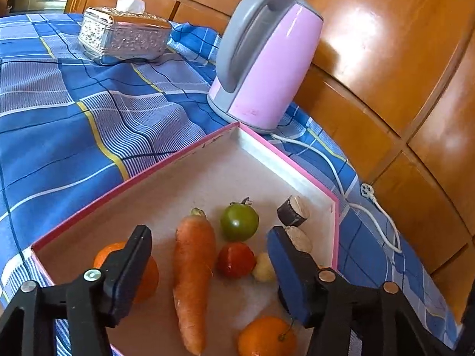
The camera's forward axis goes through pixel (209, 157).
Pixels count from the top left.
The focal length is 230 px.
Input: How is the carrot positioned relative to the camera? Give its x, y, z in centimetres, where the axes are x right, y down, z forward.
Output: (-0.9, 4.7, 15.7)
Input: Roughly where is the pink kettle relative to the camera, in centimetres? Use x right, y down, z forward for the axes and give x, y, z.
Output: (9.3, -19.1, 30.2)
